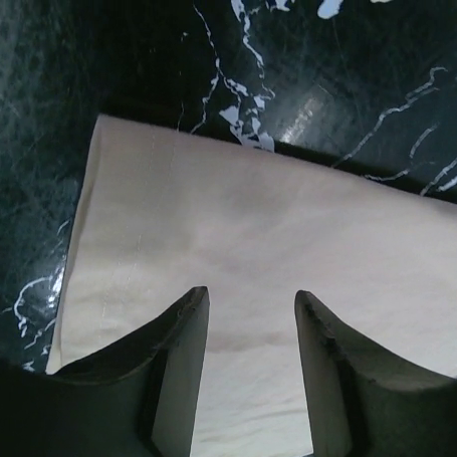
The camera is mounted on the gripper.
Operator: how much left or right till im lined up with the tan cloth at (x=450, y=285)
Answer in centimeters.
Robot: Estimate: 13.2 cm to the right.
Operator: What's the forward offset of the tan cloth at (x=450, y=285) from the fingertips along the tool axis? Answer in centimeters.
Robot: That'd be 6.7 cm.
